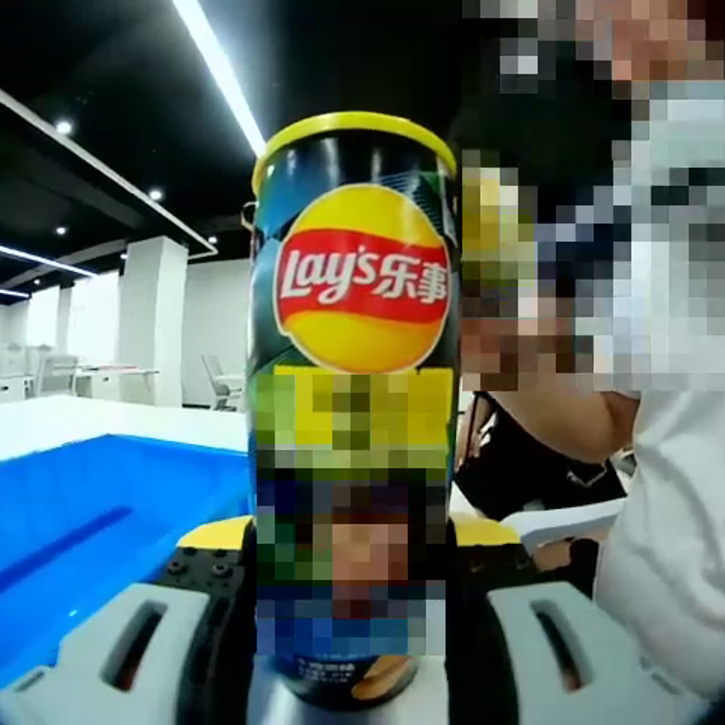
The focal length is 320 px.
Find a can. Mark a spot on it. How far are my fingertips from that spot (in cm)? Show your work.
Where the fingertips would meet: pixel (341, 490), depth ~ 12.4 cm
Can: pixel (354, 331), depth ~ 6.5 cm
Forward = object depth - fingertip depth = 6.5 - 12.4 = -5.9 cm
Right of the fingertips ~ 0.4 cm
Down from the fingertips ~ -5.8 cm
Total distance = sqrt(forward**2 + right**2 + down**2) = sqrt((-5.9)**2 + 0.4**2 + (-5.8)**2) = 8.3 cm
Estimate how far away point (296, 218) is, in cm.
6.7
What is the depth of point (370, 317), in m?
0.065
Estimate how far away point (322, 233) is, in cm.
6.4
